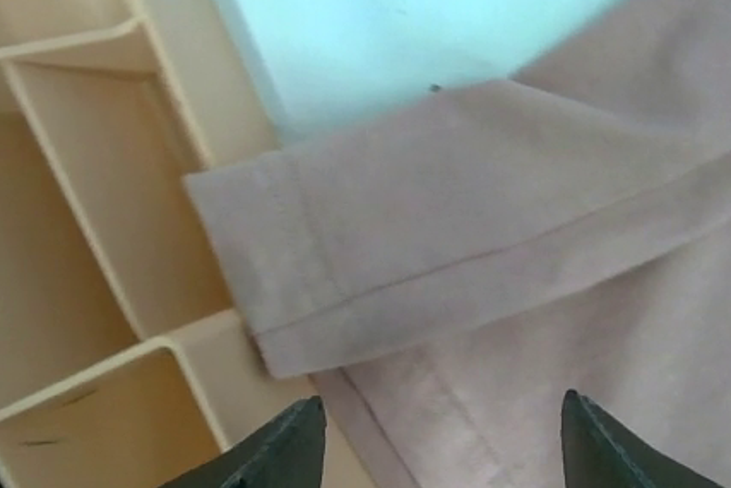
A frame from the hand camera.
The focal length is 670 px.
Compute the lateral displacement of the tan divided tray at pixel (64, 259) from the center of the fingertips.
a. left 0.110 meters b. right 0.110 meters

a. left 0.110 meters

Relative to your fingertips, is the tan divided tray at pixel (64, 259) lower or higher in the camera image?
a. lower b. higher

b. higher

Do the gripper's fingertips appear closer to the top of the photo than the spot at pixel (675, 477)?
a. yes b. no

a. yes

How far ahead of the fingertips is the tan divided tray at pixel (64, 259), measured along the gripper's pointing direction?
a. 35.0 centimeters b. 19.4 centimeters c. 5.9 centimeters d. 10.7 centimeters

c. 5.9 centimeters

